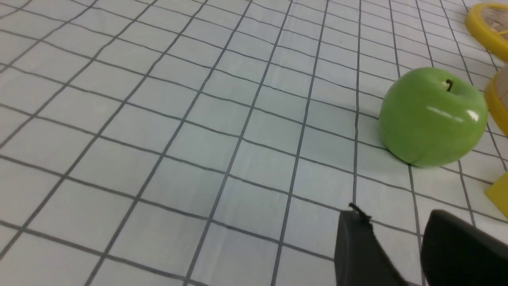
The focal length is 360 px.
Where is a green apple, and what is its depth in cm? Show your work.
Location: (433, 115)
Opposite edges: (407, 162), (455, 76)
Size in the image = √((455 − 407)² + (162 − 76)²) = 98 px
True size ≈ 7.6 cm
Distance = focal length × true size / size in the image = 360 × 7.6 / 98 = 27.9 cm
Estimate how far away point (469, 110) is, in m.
0.264
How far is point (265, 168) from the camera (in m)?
0.272
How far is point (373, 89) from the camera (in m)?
0.378
